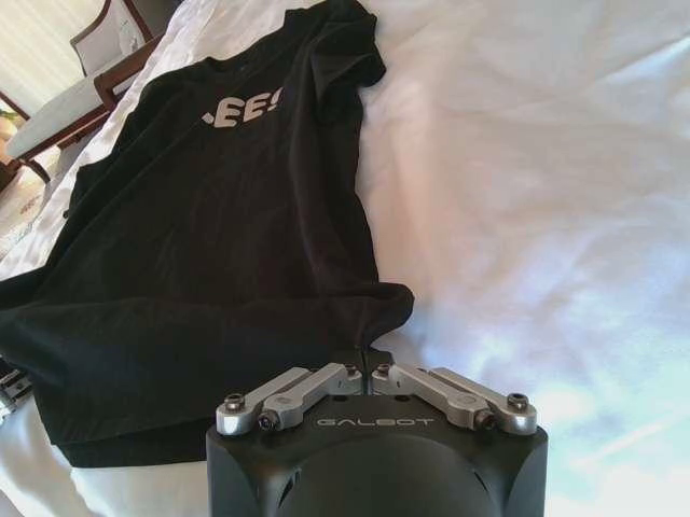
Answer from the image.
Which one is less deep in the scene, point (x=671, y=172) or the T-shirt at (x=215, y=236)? point (x=671, y=172)
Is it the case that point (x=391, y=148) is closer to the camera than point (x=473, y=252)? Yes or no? no
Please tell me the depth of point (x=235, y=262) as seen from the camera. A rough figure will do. 35 centimetres
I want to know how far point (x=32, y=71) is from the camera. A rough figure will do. 360 centimetres
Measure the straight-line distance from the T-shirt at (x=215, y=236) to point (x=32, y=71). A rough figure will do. 439 centimetres
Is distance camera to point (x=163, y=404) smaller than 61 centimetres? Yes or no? yes
